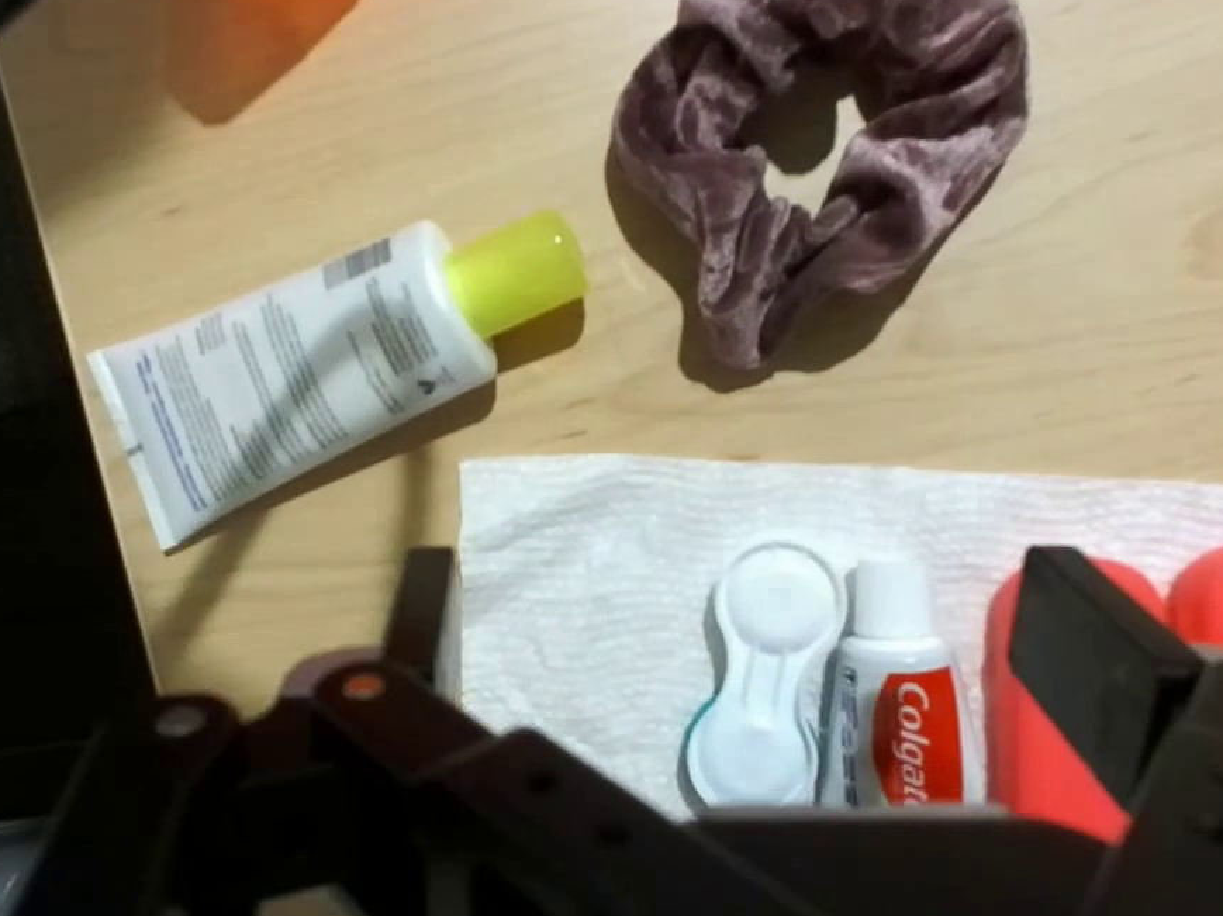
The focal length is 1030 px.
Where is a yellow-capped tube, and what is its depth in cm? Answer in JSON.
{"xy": [304, 379], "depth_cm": 24.0}
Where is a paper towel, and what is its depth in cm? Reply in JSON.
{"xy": [580, 584], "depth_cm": 25.5}
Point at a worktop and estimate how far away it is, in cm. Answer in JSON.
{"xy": [1180, 331], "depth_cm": 24.0}
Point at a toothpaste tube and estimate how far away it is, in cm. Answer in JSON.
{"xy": [895, 725], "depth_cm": 23.2}
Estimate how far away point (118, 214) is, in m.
0.266
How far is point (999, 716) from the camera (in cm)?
23.6
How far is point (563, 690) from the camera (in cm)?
25.6
